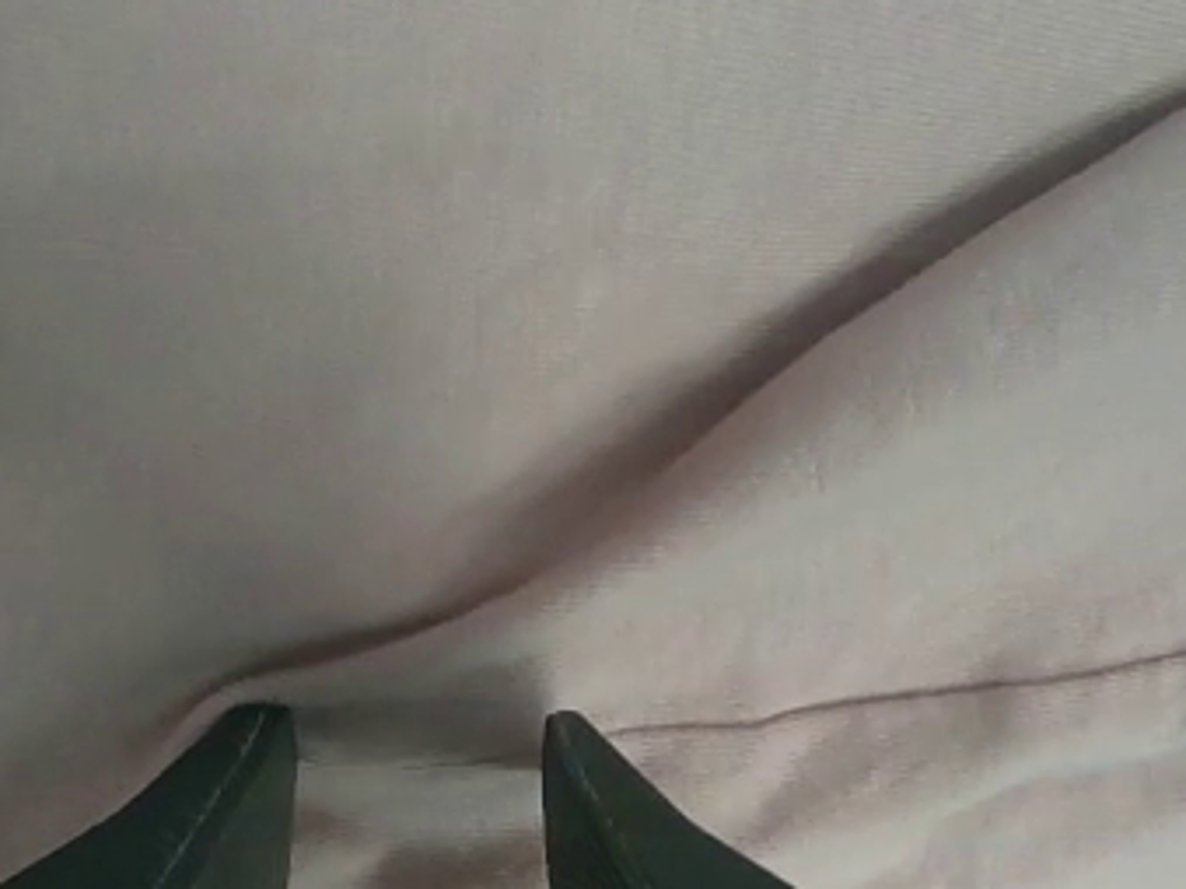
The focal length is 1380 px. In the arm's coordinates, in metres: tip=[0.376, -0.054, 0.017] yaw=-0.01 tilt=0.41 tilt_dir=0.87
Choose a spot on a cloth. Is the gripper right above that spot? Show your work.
Cloth: pixel (921, 355)
Spot straight below the gripper: (404, 735)
Gap right in the image ~ 0.053 m
Gap up in the image ~ 0.040 m
Image right, in the arm's axes = (cos(yaw), sin(yaw)) = (cos(-0.01), sin(-0.01)) = (1.000, -0.010)
Image up, in the arm's axes = (-sin(yaw), cos(yaw)) = (0.010, 1.000)
Move = gap right * image right + gap up * image up = 0.053 * (1.000, -0.010) + 0.040 * (0.010, 1.000) = (0.053, 0.039) m
New position = tip + move = (0.376, -0.054) + (0.053, 0.039) = (0.429, -0.015) m
Distance to move = sqrt(0.053**2 + 0.039**2) = 0.066 m
Lined up (within 0.02 m)? 0.066 >= 0.02, so no
